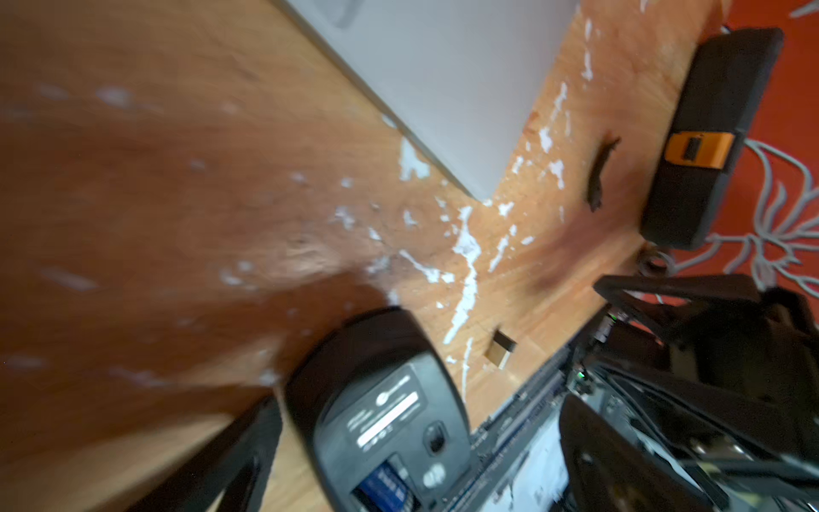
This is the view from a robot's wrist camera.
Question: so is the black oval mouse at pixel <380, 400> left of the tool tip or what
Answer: Yes.

